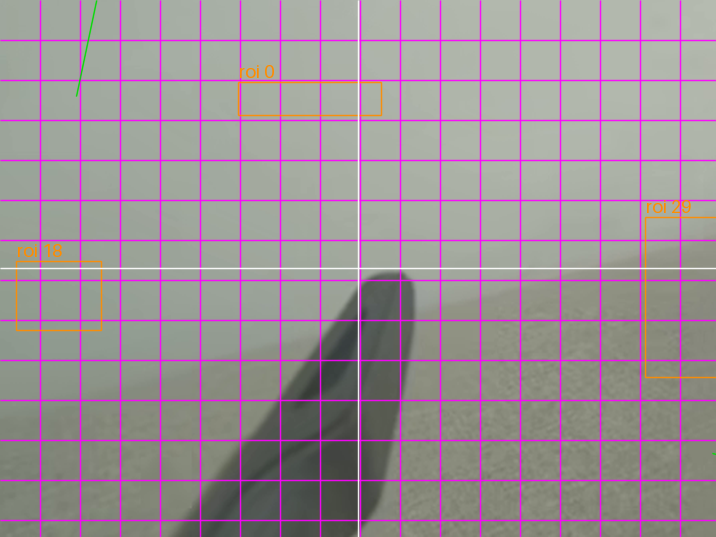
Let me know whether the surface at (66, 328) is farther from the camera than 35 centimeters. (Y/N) Y
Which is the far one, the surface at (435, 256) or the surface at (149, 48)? the surface at (435, 256)
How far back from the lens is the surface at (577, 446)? 26.6 centimeters
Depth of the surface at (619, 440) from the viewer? 26.6 centimeters
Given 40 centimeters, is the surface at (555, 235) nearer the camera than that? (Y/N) N
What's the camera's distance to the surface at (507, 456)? 26.7 centimeters
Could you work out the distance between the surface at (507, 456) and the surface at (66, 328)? 29.9 centimeters
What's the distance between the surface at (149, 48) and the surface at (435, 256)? 21.4 centimeters
